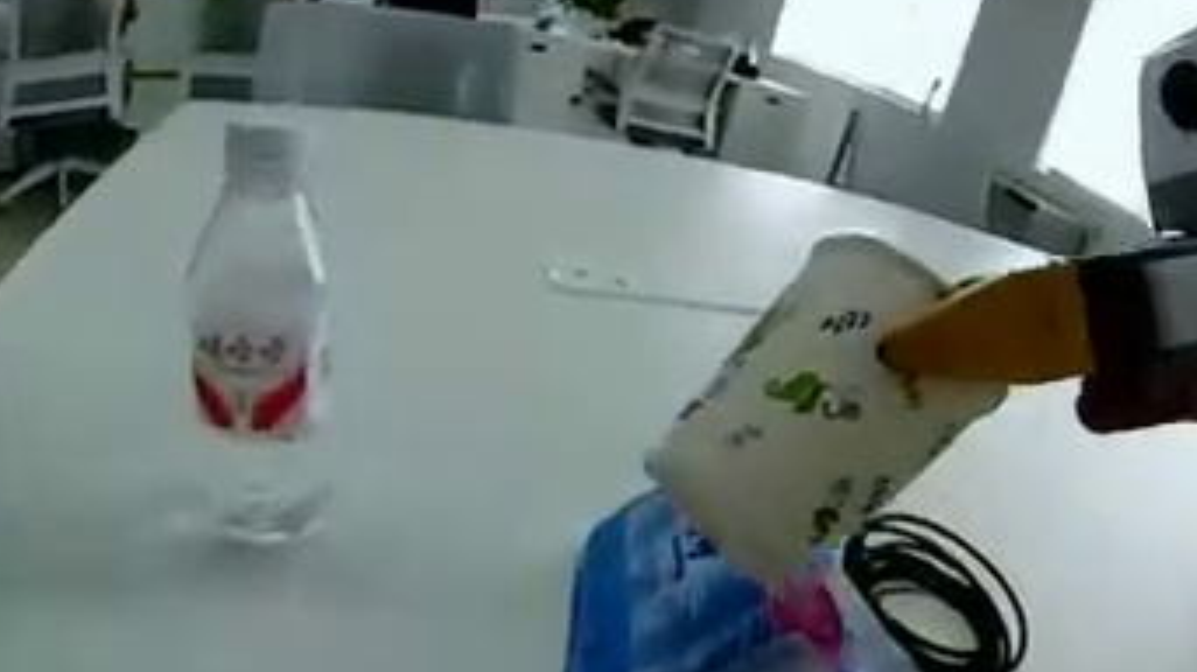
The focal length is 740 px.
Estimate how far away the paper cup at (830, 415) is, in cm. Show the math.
Real span ~ 5.4 cm
Opposite edges: (752, 329), (901, 492)
Span in the image = sqrt((901 - 752)**2 + (492 - 329)**2) = 221 px
Distance = focal length * real span / span in the image = 740 * 5.4 / 221 = 18.1 cm
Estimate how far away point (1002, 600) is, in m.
0.383
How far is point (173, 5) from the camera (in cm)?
268.9
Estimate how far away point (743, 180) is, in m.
1.113
